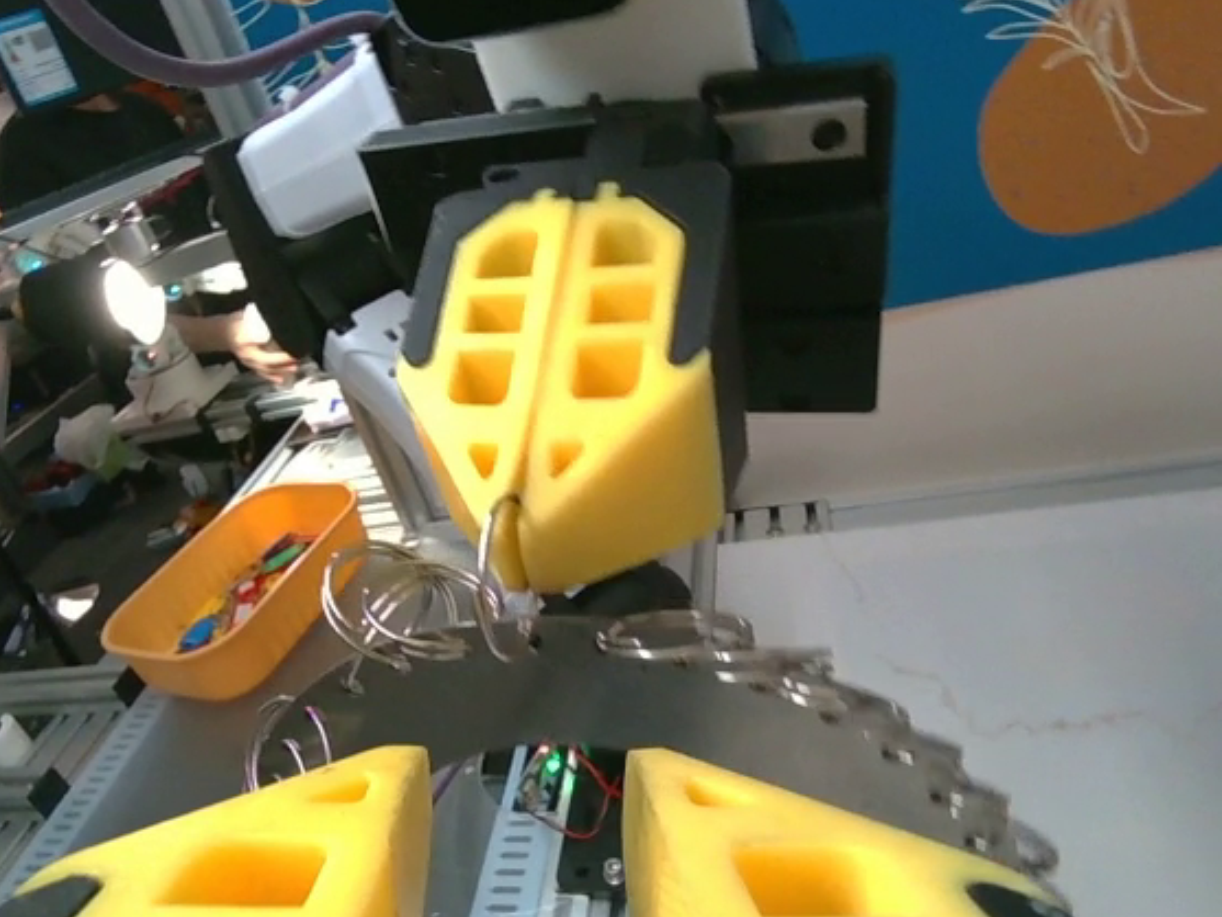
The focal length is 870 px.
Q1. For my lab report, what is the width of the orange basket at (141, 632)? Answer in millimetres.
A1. approximately 246 mm

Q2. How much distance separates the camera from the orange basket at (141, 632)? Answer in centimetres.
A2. approximately 76.4 cm

